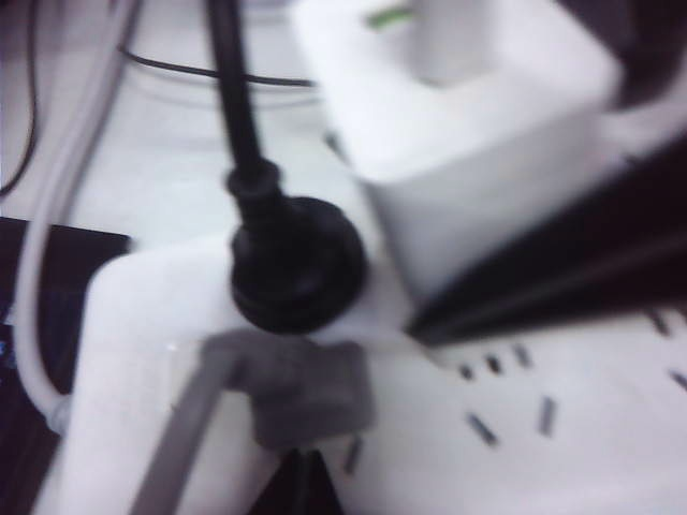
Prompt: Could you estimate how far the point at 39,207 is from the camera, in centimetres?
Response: ~20.2 cm

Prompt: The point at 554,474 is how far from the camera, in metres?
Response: ~0.099 m

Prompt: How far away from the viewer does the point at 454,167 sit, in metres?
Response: ~0.058 m

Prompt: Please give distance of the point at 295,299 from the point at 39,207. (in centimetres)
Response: ~14.7 cm

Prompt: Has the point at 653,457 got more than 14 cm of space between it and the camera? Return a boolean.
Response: false

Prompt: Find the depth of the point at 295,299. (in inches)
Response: ~4.6 in

